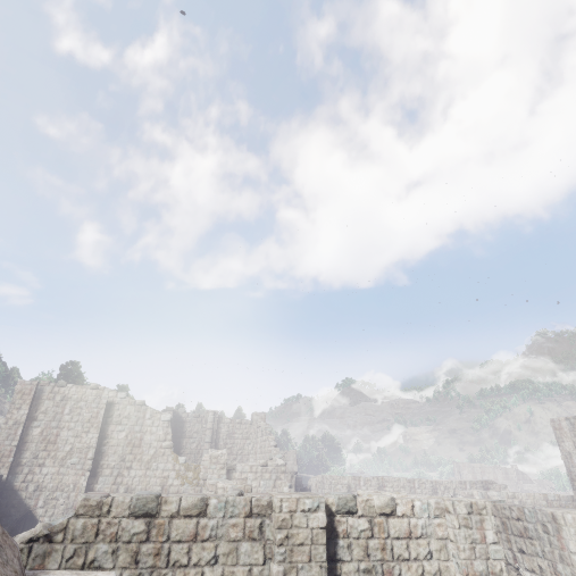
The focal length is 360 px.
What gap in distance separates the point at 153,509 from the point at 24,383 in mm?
23258

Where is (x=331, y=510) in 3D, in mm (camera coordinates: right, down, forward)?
(1082, 5911, 9973)

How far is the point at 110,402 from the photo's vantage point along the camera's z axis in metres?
27.1

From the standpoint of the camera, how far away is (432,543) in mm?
10343

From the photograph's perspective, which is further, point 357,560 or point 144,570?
point 357,560

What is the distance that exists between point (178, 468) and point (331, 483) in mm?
13160

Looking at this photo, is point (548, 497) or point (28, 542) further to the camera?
point (548, 497)

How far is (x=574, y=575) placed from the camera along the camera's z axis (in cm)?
1109

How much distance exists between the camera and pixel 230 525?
30.1 feet

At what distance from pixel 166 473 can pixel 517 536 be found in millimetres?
21619

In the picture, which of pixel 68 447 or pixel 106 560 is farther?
pixel 68 447

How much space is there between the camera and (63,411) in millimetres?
25916

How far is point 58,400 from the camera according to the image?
85.7ft

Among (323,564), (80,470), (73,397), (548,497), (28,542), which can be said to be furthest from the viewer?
(548,497)

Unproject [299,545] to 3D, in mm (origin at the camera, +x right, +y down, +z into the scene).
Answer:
(219, 6263, 9113)

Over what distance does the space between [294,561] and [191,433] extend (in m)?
30.2

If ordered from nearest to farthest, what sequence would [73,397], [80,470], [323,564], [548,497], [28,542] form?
[28,542]
[323,564]
[80,470]
[73,397]
[548,497]

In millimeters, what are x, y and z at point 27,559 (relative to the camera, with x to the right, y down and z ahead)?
(-5665, 5882, 7780)

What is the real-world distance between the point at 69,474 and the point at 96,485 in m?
1.90

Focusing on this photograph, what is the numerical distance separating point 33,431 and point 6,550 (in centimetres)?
3020

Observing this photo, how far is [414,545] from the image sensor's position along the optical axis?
401 inches

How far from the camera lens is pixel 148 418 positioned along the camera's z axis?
2740 centimetres

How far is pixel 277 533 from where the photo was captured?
9085 millimetres
